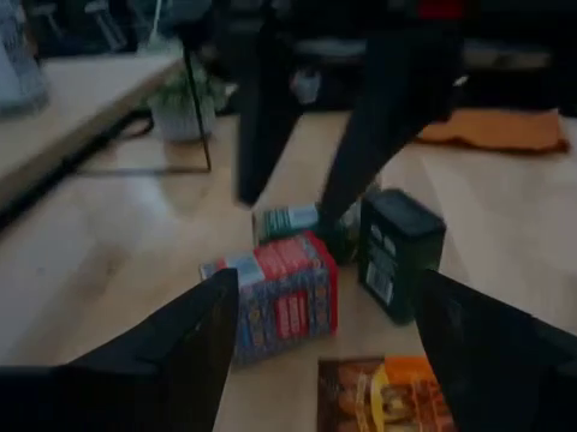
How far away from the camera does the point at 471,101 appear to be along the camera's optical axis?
639 mm

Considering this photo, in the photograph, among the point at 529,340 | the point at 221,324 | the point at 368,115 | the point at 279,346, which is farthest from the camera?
the point at 279,346

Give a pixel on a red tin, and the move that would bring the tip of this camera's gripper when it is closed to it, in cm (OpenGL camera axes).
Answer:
[287,294], offset (-1.1, -2.8, -12.9)

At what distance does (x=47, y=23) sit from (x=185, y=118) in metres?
3.688

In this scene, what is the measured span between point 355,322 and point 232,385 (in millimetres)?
97

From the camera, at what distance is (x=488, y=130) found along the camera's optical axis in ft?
1.746

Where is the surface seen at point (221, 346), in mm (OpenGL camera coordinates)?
(-15, -30, -88)

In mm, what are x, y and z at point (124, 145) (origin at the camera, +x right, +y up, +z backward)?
(-255, 109, -606)

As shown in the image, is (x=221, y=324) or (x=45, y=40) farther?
(x=45, y=40)

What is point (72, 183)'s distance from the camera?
1.675 feet

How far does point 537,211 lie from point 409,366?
24.4 cm

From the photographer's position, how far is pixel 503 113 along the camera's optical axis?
1.894 ft

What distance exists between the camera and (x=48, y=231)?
417mm

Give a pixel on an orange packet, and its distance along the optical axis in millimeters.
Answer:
(381, 394), 229 millimeters

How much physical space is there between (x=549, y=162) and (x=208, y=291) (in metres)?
0.509

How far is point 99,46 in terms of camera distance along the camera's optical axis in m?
3.389

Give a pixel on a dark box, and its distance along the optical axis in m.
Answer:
(397,251), 0.250 m

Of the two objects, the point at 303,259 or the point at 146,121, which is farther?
the point at 146,121

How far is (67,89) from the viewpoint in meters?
0.333

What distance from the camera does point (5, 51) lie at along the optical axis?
0.255 metres
